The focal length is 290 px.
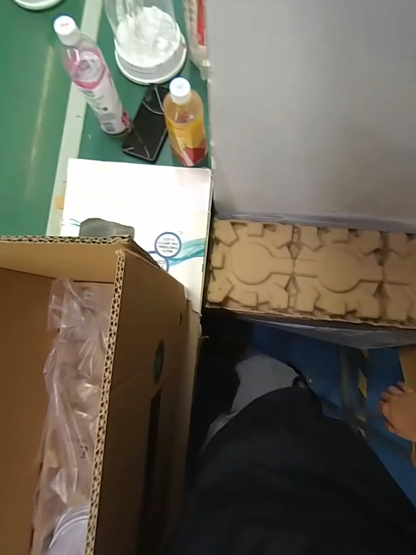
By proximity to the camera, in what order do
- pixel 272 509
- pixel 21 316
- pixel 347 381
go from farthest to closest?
pixel 347 381 > pixel 21 316 > pixel 272 509

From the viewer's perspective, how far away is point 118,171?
0.619m

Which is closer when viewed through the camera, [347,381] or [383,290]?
[383,290]

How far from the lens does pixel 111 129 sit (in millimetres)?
591

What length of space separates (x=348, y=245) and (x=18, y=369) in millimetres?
623

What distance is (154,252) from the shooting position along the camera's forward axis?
1.913 ft

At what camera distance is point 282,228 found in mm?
613

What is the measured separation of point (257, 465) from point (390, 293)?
0.429 meters

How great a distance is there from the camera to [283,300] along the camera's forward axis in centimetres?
58.4

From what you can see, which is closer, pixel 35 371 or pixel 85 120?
pixel 35 371

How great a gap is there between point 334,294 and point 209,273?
26.5 cm

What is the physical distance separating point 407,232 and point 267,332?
0.732 m

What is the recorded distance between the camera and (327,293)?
1.901ft

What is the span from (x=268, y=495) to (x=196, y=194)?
1.666ft

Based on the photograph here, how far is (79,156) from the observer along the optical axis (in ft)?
2.042

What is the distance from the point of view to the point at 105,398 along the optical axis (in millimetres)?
193

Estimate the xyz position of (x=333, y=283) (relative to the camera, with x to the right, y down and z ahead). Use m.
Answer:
(0.255, 0.012, 0.582)

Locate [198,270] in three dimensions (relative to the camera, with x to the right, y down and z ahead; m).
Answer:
(-0.020, -0.015, 0.579)

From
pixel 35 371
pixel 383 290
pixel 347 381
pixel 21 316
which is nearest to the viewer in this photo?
pixel 21 316

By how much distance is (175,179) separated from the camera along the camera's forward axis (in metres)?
0.601

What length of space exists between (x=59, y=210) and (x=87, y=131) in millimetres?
187

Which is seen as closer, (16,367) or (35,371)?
(16,367)

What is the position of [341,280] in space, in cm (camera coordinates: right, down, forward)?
(27.0, 0.5, 57.9)
